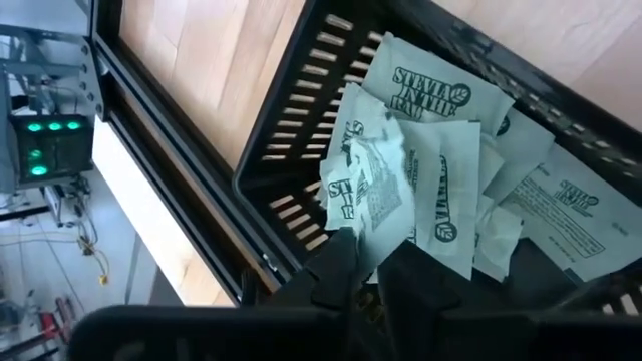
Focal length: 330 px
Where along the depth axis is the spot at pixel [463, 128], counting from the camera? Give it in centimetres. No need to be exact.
11
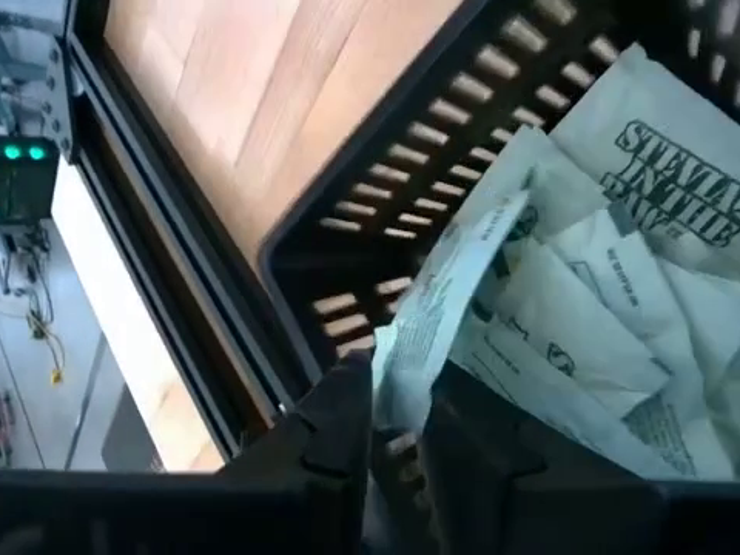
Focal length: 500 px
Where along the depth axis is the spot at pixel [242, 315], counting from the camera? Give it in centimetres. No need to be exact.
22
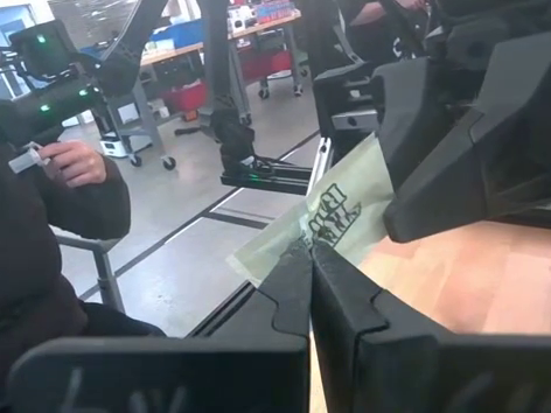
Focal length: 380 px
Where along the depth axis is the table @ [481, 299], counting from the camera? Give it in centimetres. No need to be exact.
38
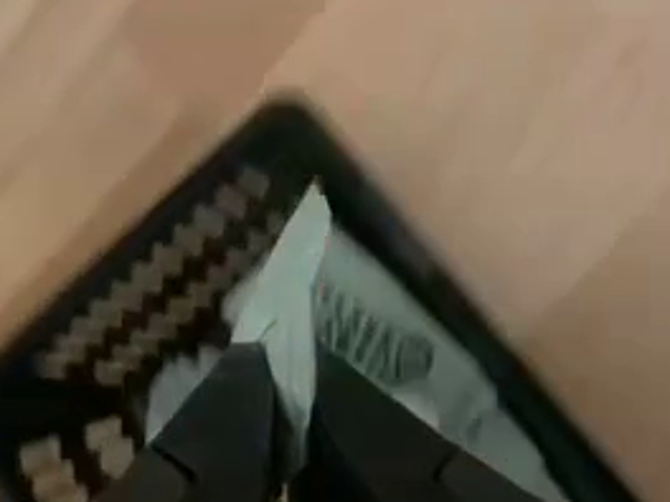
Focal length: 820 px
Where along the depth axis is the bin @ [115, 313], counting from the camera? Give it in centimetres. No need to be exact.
19
